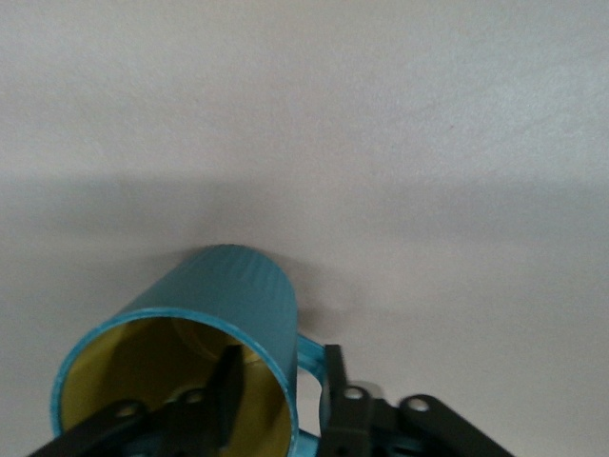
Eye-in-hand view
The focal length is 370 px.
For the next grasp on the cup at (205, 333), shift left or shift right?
Left.
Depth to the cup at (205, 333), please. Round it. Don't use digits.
Twenty-one centimetres.
